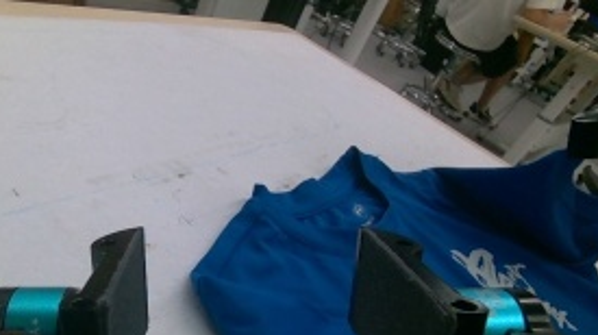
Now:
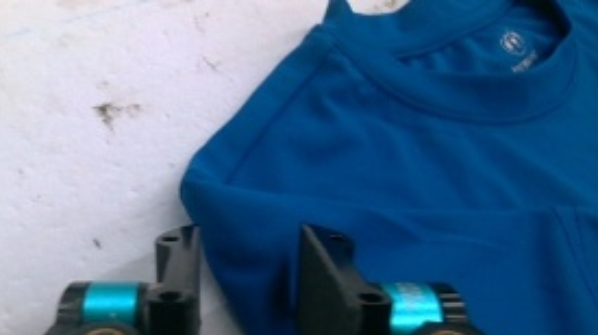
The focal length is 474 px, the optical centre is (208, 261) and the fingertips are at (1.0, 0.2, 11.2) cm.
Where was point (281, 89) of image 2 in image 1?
[234, 235]
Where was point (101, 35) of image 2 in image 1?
[117, 201]
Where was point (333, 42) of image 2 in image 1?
[261, 209]
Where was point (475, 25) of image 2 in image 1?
[336, 200]
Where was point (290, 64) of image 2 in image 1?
[237, 221]
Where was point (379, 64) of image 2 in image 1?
[286, 221]
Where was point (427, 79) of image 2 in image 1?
[315, 230]
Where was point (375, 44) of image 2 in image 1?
[282, 210]
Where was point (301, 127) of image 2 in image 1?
[248, 257]
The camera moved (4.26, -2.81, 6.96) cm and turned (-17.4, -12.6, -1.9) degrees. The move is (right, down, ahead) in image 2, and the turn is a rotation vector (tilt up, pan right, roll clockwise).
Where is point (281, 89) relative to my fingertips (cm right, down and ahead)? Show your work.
Same point in image 1: (234, 235)
Lens distortion: small
Corrected for the turn = (234, 235) rotated by (17.4, 12.6, 1.9) degrees = (351, 82)
Shift in x = 351 - 281 = 70 px
Pixels from centre = 351 - 208 = 143 px
Depth = (focal length · move right - pixels from centre · move ahead) / shift = (474 · 4.26 - 143 · 6.96) / 70 = (2019.24 - 995.28) / 70 = 1023.96 / 70 = 14.6 cm
Right of the camera = (x - centre x) · depth / focal length = (281 - 208) · 14.6 / 474 = 2.2 cm
Down from the camera = (y - centre y) · depth / focal length = (89 - 261) · 14.6 / 474 = -5.3 cm
From the fingertips = (right, down, depth) - fingertips = (2.2, -5.3, 14.6) - (1.0, 0.2, 11.2) = (1.2, -5.5, 3.4) cm
Between the fingers? no
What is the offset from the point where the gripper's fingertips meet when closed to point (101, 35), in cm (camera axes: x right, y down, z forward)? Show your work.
Same point in image 1: (117, 201)
Lens distortion: small
Corrected for the turn = (117, 201) rotated by (17.4, 12.6, 1.9) degrees = (224, 44)
Shift in x = 224 - 101 = 123 px
Pixels from centre = 224 - 208 = 16 px
Depth = (focal length · move right - pixels from centre · move ahead) / shift = (474 · 4.26 - 16 · 6.96) / 123 = (2019.24 - 111.36) / 123 = 1907.88 / 123 = 15.5 cm
Right of the camera = (x - centre x) · depth / focal length = (101 - 208) · 15.5 / 474 = -3.5 cm
Down from the camera = (y - centre y) · depth / focal length = (35 - 261) · 15.5 / 474 = -7.4 cm
From the fingertips = (right, down, depth) - fingertips = (-3.5, -7.4, 15.5) - (1.0, 0.2, 11.2) = (-4.5, -7.6, 4.3) cm
Between the fingers? no
